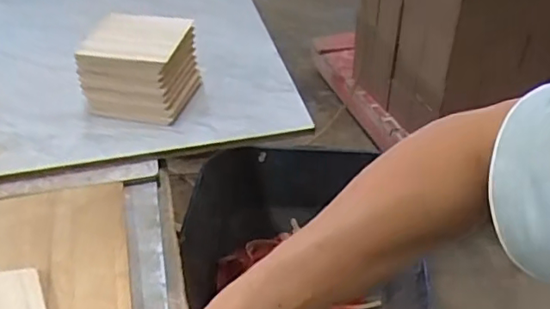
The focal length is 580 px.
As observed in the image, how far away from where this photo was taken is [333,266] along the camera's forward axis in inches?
12.86

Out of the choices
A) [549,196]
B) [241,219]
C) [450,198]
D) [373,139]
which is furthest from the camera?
[373,139]

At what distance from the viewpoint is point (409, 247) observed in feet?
1.118

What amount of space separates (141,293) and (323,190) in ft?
3.685

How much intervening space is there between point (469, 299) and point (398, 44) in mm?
740

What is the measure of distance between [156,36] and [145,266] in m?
0.256

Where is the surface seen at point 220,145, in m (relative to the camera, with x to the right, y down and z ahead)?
(-0.057, -0.009, 0.620)

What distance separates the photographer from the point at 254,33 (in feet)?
2.573

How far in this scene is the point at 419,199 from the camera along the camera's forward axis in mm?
335

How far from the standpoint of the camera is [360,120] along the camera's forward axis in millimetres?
1812

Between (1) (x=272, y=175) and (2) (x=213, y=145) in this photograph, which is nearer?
(2) (x=213, y=145)

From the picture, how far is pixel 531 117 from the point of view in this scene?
32.4 cm

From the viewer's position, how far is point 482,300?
1.261 m

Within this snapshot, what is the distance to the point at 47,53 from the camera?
0.781 meters

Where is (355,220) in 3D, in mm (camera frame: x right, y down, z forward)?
(47, 38, 332)

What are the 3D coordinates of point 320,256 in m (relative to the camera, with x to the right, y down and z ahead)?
(0.026, 0.057, 0.322)

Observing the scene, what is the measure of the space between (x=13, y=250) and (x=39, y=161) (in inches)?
4.57

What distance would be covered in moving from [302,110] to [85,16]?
0.419 m

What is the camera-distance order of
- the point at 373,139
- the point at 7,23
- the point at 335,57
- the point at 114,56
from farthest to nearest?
the point at 335,57, the point at 373,139, the point at 7,23, the point at 114,56

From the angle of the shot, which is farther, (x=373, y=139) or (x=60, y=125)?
(x=373, y=139)

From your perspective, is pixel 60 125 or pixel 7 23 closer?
pixel 60 125

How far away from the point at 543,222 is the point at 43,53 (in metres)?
0.681

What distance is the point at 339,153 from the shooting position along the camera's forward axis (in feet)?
4.909
